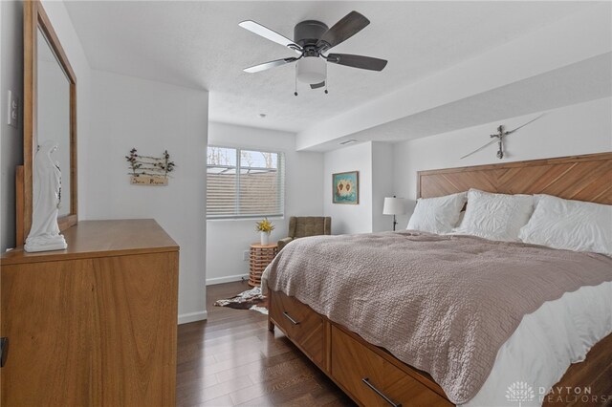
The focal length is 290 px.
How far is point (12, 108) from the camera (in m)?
1.05
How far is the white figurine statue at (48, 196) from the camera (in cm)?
97.1
